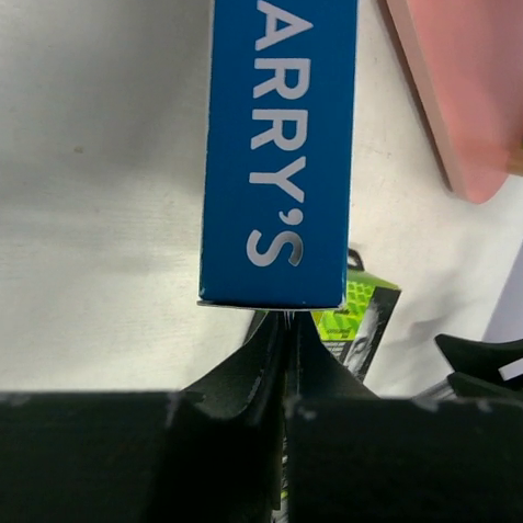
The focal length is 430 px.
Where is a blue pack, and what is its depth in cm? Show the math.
Pixel: (283, 50)
Endpoints: (207, 148), (350, 154)
Span in pixels = √((350 - 207)² + (154 - 148)²) = 143 px
Actual span ≈ 3.5 cm
Depth = focal length · actual span / span in pixels = 430 · 3.5 / 143 = 10.5 cm
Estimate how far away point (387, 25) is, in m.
0.297
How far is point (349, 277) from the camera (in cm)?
28.4
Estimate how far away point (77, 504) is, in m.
0.029
